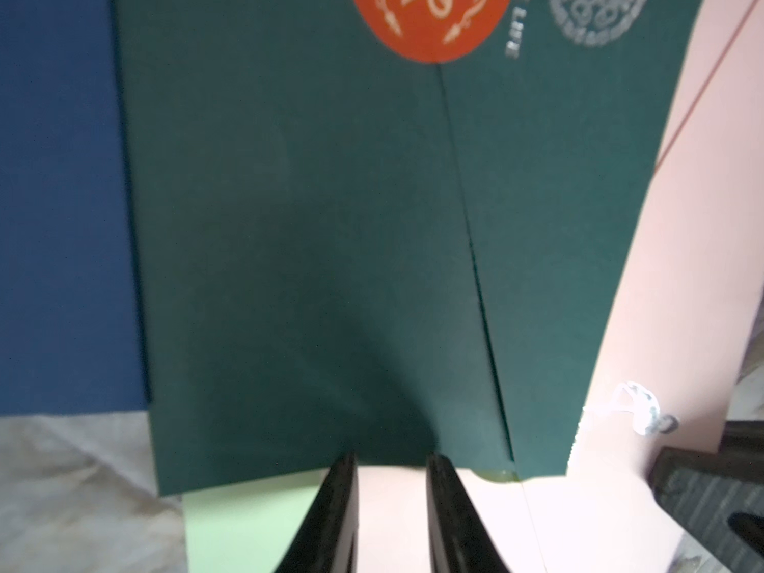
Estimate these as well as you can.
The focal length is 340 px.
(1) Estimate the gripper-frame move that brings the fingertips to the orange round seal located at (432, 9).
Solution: Right 0.7 cm; up 10.2 cm; forward 2.2 cm.
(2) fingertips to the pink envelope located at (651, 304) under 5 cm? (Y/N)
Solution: N.
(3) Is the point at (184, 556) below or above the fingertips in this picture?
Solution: Below.
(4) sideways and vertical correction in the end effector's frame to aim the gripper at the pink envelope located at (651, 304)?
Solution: Right 8.2 cm; up 3.1 cm.
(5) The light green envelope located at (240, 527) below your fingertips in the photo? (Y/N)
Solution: Y.
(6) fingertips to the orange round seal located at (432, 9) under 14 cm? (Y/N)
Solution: Y.
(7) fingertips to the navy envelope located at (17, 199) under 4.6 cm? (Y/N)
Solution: N.
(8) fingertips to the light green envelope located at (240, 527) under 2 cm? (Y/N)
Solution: N.
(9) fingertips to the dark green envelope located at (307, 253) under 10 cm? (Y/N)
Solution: Y.
